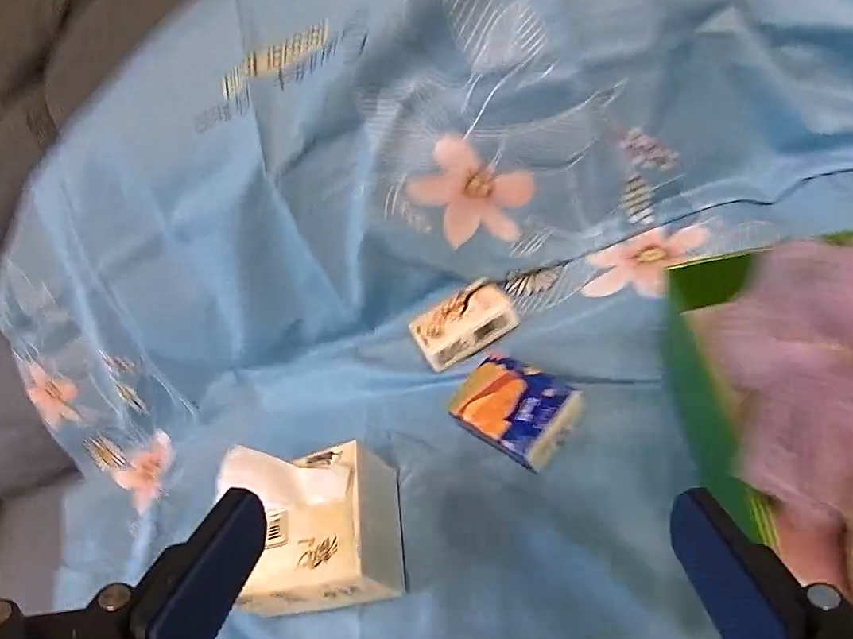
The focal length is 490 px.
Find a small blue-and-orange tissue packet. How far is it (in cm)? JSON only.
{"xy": [519, 411], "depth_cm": 27.9}
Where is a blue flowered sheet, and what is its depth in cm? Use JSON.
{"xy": [233, 192], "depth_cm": 34.5}
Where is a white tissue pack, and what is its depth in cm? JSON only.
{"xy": [324, 534], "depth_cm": 24.1}
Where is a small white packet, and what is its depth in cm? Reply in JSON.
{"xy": [463, 325], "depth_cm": 36.0}
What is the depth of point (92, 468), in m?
0.497
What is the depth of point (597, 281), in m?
0.359
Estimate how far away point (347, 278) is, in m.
0.395
